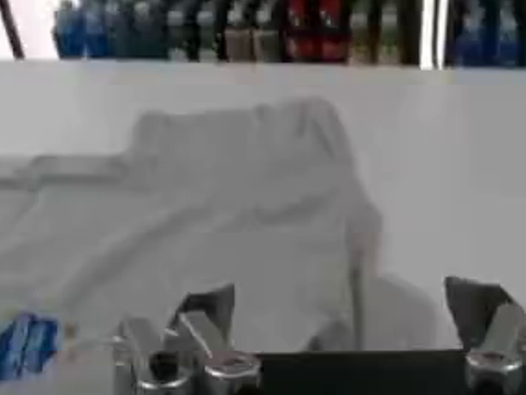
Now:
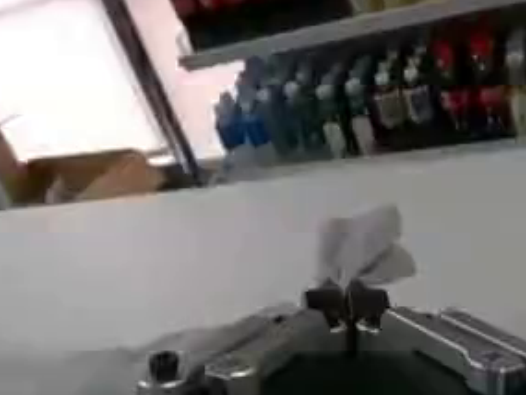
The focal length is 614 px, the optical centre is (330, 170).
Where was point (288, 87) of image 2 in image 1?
[139, 7]
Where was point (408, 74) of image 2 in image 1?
[261, 17]
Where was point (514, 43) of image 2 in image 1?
[359, 7]
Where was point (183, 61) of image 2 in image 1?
out of view
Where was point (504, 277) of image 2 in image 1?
[365, 148]
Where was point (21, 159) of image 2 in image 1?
out of view
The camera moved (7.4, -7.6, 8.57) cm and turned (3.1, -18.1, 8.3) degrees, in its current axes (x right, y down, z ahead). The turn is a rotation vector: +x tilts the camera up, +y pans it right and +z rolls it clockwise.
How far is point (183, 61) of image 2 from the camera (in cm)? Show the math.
In image 1: out of view, so can't triangulate
Depth by eye: about 148.8 cm
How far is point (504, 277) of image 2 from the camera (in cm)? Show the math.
In image 1: (365, 148)
Lens distortion: small
Corrected for the turn = (365, 148) rotated by (-3.1, 18.1, -8.3) degrees = (568, 161)
Parallax in y = 161 - 277 = -116 px
Pixels from centre = 161 - 170 = -9 px
Depth = (focal length * move down - pixels from centre * move ahead) / parallax = (614 * (-7.6) - (-9) * 8.57) / (-116) = (-4666.4 - (-77.13)) / (-116) = -4589.27 / (-116) = 39.6 cm
